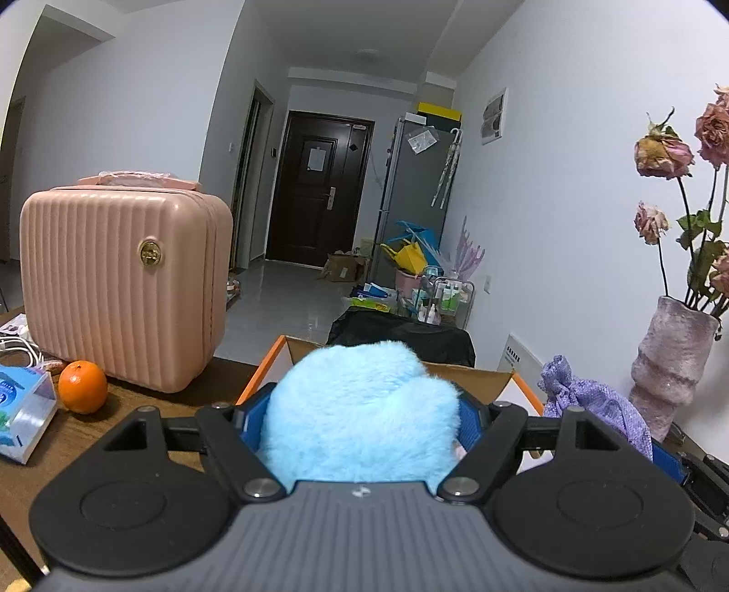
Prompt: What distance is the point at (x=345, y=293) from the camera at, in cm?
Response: 367.6 centimeters

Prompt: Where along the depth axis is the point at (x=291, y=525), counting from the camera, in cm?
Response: 4.8 centimeters

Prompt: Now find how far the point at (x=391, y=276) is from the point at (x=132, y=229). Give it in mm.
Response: 2655 millimeters

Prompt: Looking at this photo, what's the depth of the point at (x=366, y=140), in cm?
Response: 419.0 centimeters

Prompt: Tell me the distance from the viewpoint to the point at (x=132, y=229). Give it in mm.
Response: 282 millimeters

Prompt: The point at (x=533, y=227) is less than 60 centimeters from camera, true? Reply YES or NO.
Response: NO

